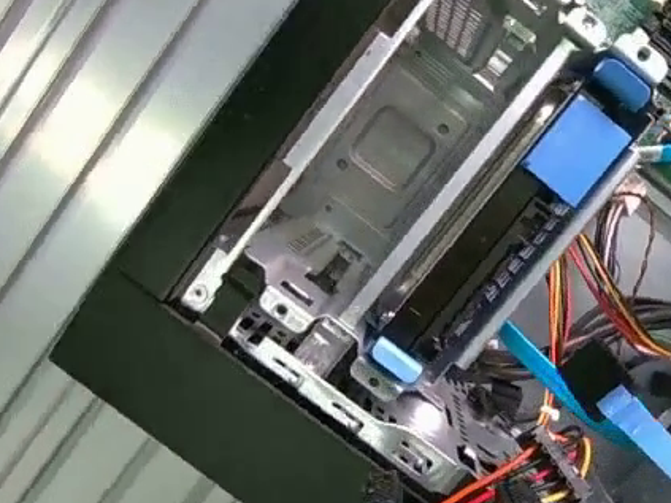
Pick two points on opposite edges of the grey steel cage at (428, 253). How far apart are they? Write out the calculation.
True size ~ 13.6 cm
Opposite edges: (314, 406), (600, 25)
Size in the image = sqrt((600 - 314)**2 + (406 - 25)**2) = 476 px
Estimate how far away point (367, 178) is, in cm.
33.8
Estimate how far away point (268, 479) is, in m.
0.18
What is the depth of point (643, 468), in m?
0.34
